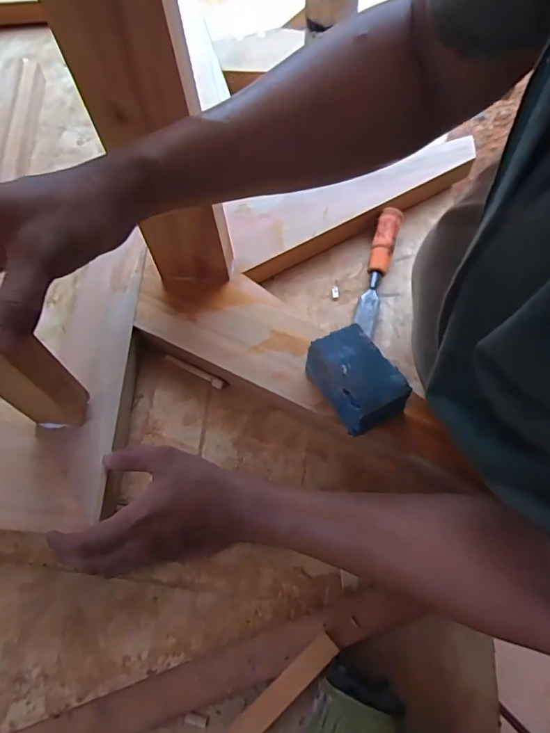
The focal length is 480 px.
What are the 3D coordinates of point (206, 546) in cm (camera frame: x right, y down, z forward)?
(-5.9, 15.5, 41.0)

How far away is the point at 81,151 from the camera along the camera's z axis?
0.655 m

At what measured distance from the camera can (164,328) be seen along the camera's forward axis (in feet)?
1.605

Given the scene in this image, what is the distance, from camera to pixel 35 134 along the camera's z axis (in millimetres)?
660

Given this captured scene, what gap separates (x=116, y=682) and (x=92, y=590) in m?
0.075

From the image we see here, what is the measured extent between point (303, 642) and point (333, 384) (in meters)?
0.207

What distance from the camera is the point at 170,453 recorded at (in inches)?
16.27

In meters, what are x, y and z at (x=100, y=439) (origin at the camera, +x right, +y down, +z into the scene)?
(-0.161, 0.068, 0.438)

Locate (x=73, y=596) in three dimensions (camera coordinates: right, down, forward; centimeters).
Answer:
(-17.6, 20.1, 41.6)

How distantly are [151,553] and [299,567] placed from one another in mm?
128

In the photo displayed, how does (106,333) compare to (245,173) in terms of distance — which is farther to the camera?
(106,333)

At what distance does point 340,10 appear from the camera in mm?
524

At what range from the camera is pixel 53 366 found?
0.411 meters

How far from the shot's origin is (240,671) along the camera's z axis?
37.0cm

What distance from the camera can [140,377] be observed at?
506mm

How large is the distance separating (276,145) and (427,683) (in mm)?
408

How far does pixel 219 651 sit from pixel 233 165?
370mm

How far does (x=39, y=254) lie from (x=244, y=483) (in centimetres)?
23.7

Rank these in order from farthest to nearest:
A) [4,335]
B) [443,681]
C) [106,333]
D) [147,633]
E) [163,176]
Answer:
1. [106,333]
2. [147,633]
3. [443,681]
4. [163,176]
5. [4,335]

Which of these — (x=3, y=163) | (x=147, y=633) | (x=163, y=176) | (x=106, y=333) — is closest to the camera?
(x=163, y=176)

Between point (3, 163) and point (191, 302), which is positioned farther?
point (3, 163)

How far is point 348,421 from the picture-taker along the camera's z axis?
1.389 feet

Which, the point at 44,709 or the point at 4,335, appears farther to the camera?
the point at 44,709
